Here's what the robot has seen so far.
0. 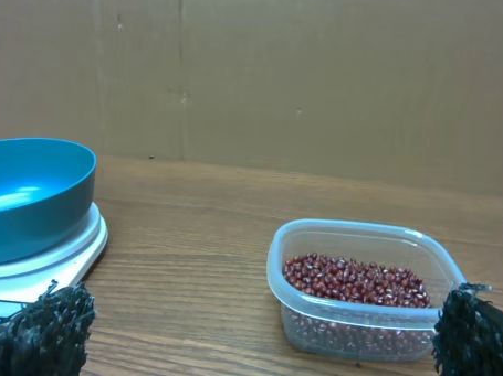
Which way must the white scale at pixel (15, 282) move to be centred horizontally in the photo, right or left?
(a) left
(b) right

(b) right

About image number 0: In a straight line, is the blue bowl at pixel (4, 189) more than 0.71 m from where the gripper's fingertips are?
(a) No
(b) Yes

(a) No

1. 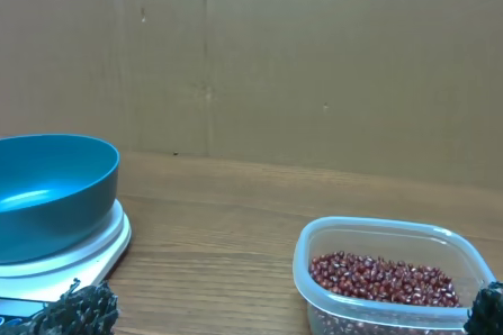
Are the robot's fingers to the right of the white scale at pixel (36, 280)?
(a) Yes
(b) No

(a) Yes

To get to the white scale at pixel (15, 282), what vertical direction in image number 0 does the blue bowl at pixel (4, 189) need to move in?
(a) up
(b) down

(b) down

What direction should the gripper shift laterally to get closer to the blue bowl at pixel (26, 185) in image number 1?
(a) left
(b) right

(a) left

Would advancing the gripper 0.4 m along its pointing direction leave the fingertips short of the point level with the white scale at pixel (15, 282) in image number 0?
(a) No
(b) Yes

(a) No

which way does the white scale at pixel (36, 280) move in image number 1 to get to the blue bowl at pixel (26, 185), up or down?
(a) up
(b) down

(a) up

